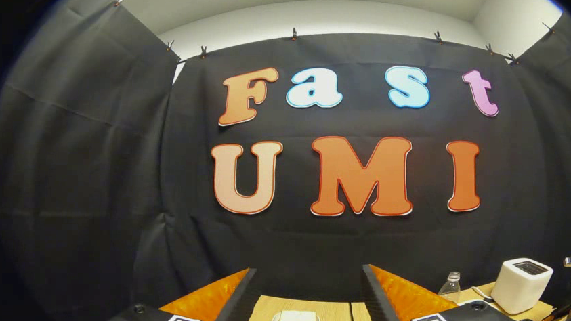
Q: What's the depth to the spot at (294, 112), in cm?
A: The depth is 76.9cm.
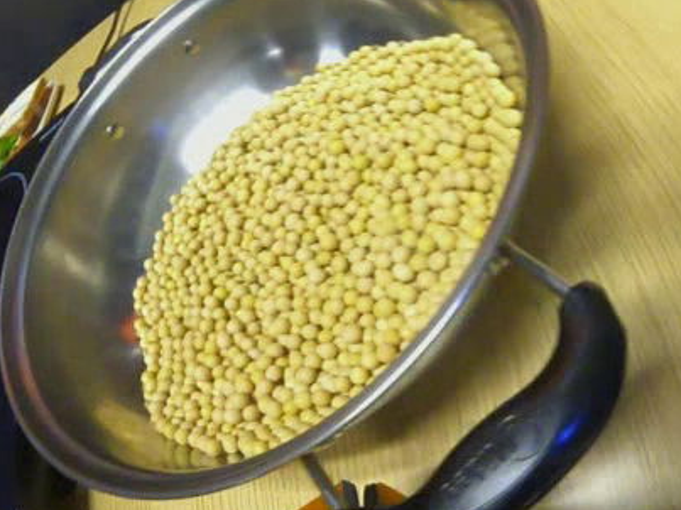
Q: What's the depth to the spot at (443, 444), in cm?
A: The depth is 16.3cm.
